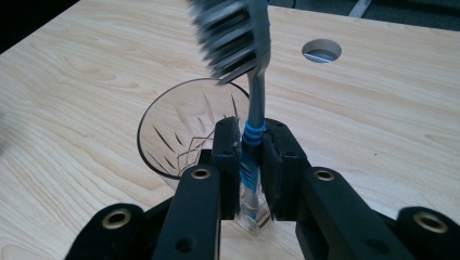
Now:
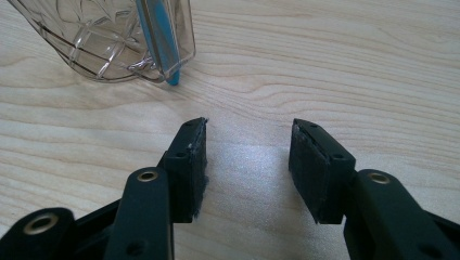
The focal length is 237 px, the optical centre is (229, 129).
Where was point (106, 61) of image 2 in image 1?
hidden
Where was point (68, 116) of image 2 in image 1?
hidden
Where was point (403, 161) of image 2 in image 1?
out of view
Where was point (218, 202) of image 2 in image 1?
out of view
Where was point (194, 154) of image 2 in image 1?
on the gripper
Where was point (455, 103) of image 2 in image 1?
out of view
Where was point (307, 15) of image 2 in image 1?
[361, 171]
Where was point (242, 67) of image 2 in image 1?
hidden
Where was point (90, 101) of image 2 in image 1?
hidden
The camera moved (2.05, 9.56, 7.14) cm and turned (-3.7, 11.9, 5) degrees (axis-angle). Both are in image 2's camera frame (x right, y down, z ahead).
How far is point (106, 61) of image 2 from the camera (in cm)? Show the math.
Same point in image 1: hidden, so can't triangulate
Estimated depth ≈ 12.5 cm
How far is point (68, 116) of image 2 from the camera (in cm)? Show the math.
Same point in image 1: hidden, so can't triangulate
Estimated depth ≈ 12.8 cm
